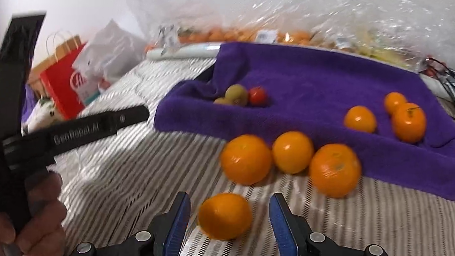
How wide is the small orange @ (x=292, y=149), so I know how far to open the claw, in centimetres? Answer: 3.4cm
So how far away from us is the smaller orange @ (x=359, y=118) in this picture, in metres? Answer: 0.167m
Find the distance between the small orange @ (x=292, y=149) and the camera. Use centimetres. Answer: 15.4cm
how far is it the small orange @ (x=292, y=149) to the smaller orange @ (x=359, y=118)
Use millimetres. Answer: 82mm
